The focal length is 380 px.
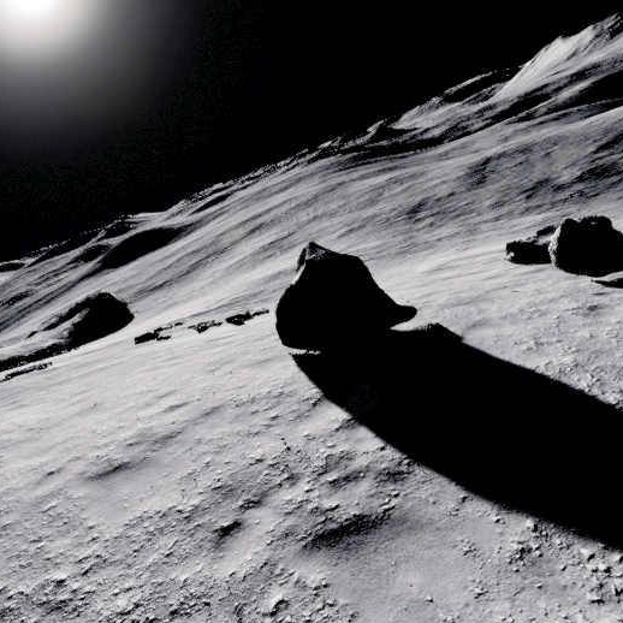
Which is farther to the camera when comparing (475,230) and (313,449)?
(475,230)

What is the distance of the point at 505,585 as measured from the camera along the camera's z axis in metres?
3.19

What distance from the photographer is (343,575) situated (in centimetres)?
352

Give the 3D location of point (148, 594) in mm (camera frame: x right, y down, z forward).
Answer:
(-1613, 2783, 3727)

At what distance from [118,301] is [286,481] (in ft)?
167

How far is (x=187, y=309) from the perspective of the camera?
31039mm

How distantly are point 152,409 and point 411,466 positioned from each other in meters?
5.76

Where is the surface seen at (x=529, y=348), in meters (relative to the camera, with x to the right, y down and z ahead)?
(3.73, 0.62, 6.87)

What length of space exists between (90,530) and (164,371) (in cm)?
648

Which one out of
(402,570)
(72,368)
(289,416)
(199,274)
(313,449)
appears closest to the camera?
(402,570)

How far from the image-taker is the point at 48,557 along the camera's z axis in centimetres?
451

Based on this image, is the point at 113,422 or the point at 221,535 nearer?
the point at 221,535

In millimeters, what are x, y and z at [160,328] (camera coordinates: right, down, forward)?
(-9290, 1045, 23050)

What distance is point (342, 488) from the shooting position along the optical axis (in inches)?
179

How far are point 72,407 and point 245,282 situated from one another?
26777 millimetres

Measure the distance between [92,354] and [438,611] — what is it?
69.8 ft

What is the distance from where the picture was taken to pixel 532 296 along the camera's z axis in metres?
10.1

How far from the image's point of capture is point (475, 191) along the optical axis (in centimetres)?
4222

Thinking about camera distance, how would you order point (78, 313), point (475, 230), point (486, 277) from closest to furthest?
1. point (486, 277)
2. point (475, 230)
3. point (78, 313)

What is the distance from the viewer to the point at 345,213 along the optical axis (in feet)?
186

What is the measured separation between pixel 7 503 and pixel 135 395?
3676 mm

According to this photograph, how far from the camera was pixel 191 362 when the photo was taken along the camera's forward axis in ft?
36.7

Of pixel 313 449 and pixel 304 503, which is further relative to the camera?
pixel 313 449
